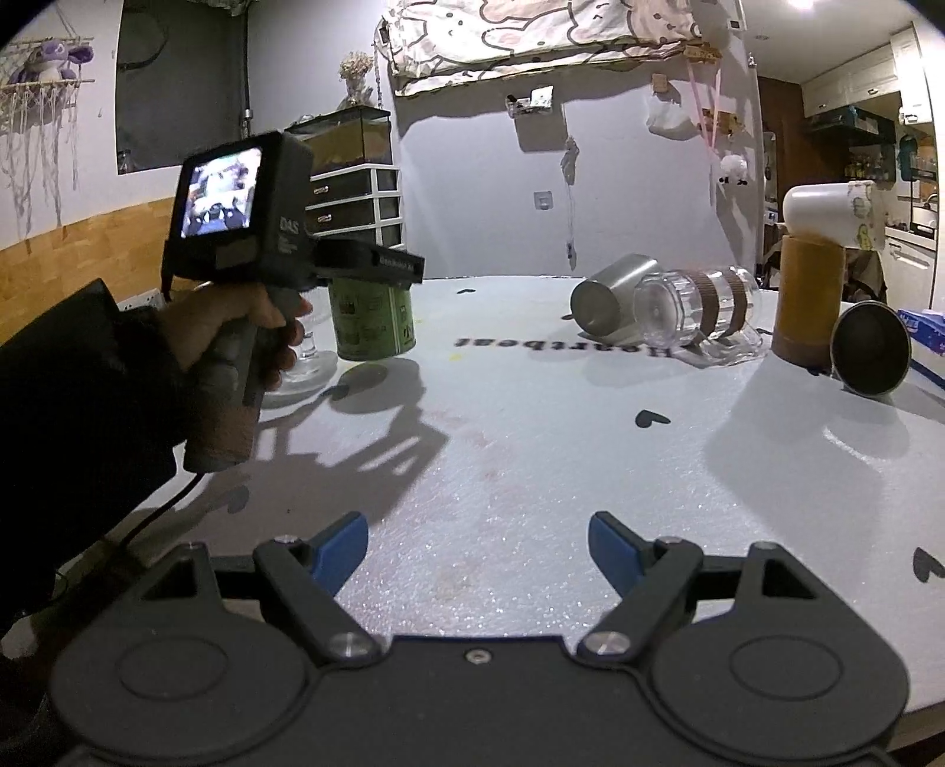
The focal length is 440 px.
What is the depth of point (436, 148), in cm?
116.3
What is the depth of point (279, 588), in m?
0.069
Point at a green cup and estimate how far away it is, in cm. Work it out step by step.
Location: (372, 315)
Endpoints: (334, 322), (412, 312)
Size in pixels = √((412 - 334)² + (322 - 312)²) = 79 px
Physical size ≈ 6.7 cm
Distance = focal length · physical size / size in pixels = 440 · 6.7 / 79 = 37.3 cm
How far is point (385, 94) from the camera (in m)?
1.106
